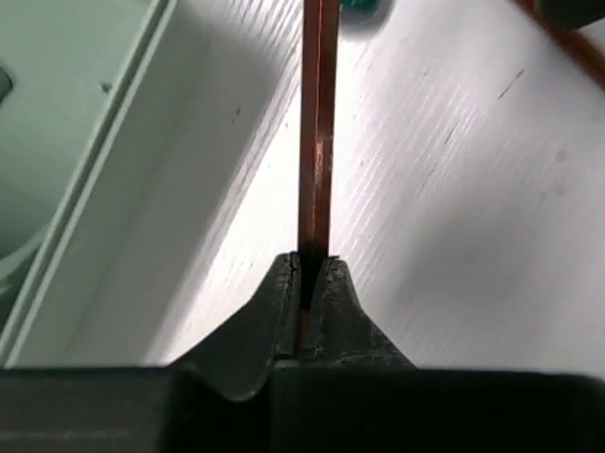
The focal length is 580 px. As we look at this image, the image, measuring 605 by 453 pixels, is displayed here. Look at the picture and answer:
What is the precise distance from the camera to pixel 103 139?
16.3 cm

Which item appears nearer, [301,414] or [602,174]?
[301,414]

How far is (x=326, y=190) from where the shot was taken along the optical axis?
5.68 inches

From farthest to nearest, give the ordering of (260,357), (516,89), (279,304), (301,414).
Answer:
1. (516,89)
2. (279,304)
3. (260,357)
4. (301,414)

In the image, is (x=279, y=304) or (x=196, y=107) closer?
(x=279, y=304)

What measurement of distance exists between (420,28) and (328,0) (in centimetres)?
14.0

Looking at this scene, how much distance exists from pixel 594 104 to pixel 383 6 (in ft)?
0.346

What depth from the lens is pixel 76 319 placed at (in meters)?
0.281

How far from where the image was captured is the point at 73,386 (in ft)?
0.115

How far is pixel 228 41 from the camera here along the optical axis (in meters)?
0.260

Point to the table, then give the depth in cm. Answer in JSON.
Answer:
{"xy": [494, 291], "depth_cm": 26.8}

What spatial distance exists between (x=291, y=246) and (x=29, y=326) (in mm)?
127

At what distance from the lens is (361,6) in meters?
0.226

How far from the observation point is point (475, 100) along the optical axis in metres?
0.255

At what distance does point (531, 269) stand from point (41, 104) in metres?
0.240

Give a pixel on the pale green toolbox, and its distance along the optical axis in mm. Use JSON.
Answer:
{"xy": [100, 142], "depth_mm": 163}

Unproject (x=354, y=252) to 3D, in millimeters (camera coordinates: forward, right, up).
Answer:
(271, 25, -12)

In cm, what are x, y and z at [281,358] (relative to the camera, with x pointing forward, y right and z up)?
(8.5, -0.3, -1.9)

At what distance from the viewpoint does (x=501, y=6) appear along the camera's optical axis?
0.248 m

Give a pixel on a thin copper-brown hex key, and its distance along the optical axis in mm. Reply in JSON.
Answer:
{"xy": [319, 70], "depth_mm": 131}
